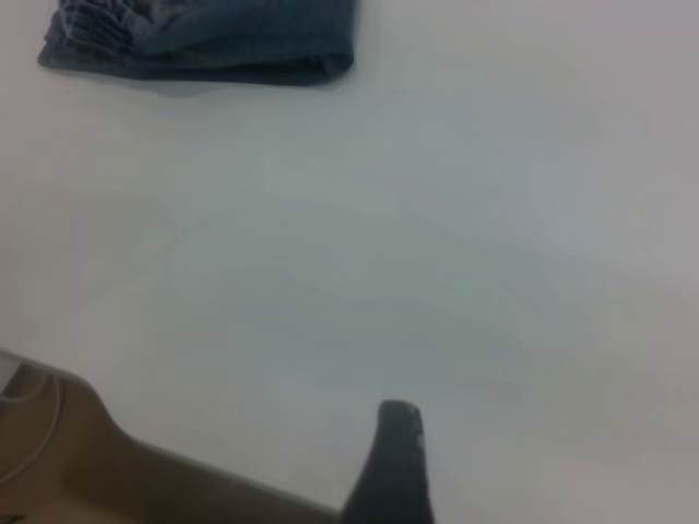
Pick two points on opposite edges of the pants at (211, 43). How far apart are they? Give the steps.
Actual size ≈ 26.2 cm
Opposite edges: (45, 43), (353, 43)
Size in the image = 353 - 45 = 308 px
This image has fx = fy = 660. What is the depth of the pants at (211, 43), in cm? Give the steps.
Depth = focal length · actual size / size in the image = 660 · 26.2 / 308 = 56.1 cm
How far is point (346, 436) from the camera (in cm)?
39.7
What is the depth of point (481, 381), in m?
0.41
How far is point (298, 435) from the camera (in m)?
0.40
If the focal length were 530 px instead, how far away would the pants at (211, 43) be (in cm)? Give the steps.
Depth = focal length · actual size / size in the image = 530 · 26.2 / 308 = 45.1 cm
